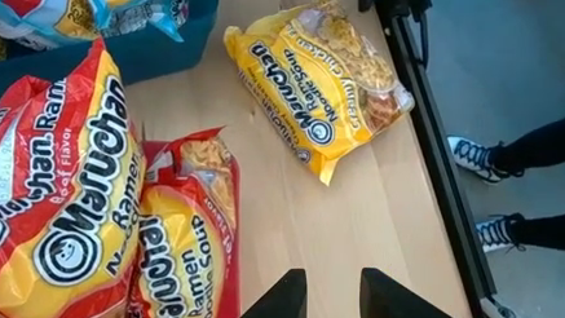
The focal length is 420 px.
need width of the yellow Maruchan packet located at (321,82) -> About 13.2 cm.
